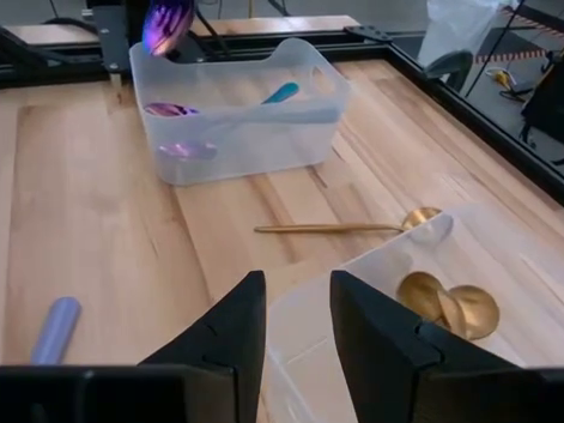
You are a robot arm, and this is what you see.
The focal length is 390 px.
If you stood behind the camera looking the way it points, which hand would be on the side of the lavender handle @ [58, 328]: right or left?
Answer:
Left
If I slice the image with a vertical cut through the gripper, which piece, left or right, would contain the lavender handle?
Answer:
Left
